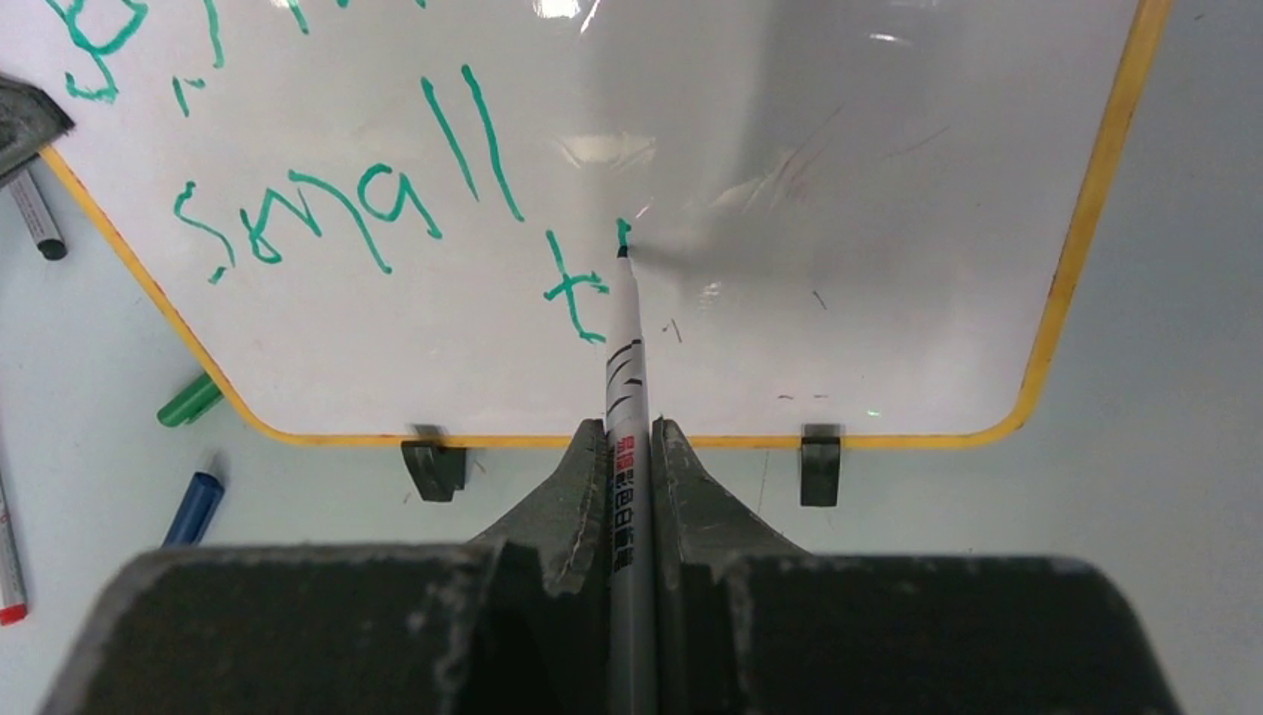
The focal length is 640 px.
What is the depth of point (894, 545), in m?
0.241
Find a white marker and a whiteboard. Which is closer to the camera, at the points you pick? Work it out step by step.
White marker: at (633, 477), depth ≈ 10.5 cm
Whiteboard: at (361, 170), depth ≈ 18.9 cm
Compare the depths: 10.5 < 18.9
Closer to the camera: white marker
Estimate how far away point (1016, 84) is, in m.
0.151
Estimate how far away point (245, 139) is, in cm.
18.6
